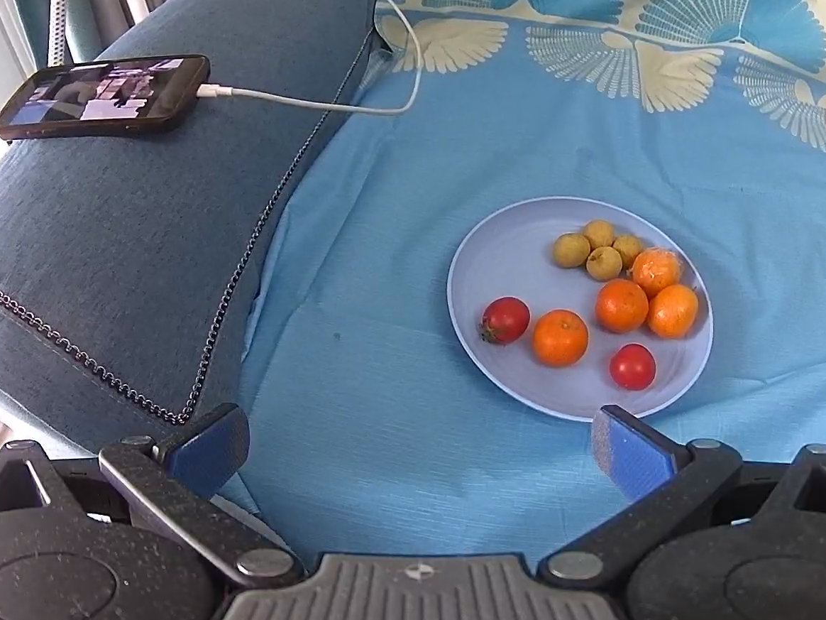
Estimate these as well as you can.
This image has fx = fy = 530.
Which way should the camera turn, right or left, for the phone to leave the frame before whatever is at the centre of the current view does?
right
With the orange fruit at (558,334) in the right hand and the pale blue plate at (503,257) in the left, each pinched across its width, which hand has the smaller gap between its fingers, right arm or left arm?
right arm
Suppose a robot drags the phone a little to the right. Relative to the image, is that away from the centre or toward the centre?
toward the centre
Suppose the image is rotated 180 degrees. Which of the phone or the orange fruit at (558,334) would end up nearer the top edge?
the orange fruit
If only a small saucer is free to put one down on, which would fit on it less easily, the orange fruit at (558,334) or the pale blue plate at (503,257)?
the pale blue plate
